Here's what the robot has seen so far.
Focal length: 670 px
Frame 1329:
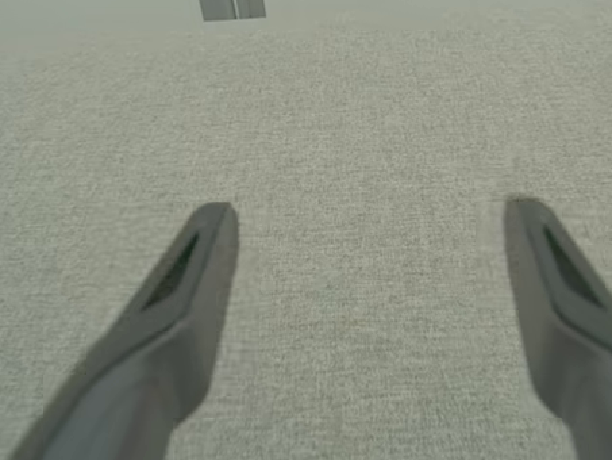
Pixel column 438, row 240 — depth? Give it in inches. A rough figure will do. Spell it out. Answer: Ten inches
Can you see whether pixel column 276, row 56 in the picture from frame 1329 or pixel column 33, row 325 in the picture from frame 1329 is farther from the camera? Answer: Pixel column 276, row 56 in the picture from frame 1329
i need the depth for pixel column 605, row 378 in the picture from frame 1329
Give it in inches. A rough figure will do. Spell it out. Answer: Three inches
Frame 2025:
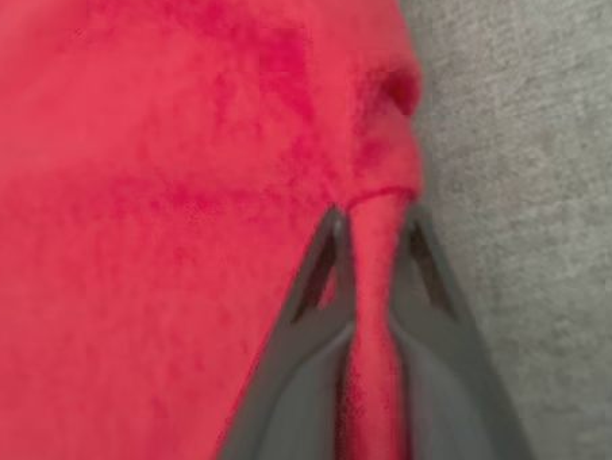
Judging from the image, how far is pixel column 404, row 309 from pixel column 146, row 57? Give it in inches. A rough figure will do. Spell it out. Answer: Four inches
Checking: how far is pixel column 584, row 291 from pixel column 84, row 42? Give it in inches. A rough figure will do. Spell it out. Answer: Five inches
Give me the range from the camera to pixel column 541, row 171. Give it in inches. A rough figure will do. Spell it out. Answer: Four inches
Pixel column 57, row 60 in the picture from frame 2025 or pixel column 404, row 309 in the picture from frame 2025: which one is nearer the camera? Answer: Pixel column 404, row 309 in the picture from frame 2025
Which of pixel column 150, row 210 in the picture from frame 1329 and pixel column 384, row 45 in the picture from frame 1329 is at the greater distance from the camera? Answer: Pixel column 384, row 45 in the picture from frame 1329
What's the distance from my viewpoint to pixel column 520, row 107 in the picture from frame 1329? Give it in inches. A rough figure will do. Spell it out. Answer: Twelve inches
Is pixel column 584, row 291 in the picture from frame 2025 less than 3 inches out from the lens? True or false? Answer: False
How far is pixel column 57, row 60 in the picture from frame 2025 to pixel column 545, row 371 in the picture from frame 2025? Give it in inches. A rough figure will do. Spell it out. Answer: Five inches
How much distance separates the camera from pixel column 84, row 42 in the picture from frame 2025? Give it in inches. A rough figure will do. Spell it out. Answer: Six inches
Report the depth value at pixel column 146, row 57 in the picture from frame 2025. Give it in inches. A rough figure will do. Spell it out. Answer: Six inches
